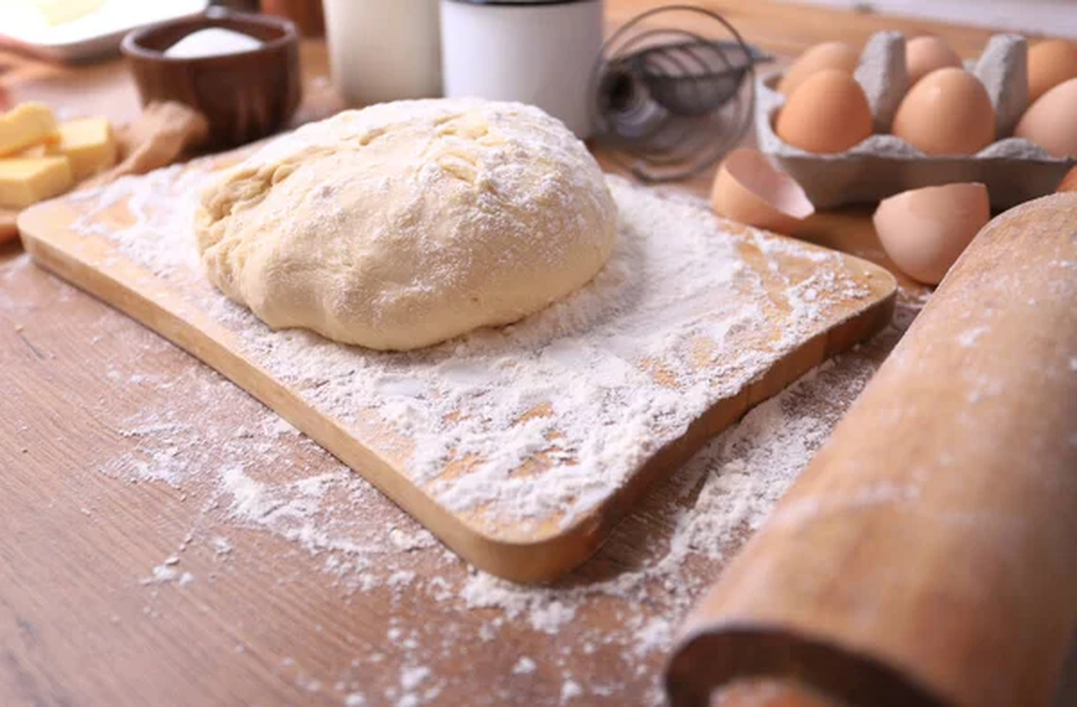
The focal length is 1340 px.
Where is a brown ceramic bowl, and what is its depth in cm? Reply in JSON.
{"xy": [225, 76], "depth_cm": 79.7}
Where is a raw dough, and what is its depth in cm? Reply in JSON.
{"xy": [408, 223], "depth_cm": 57.4}
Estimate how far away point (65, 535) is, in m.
0.52
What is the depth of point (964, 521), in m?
0.41
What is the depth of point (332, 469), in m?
0.55
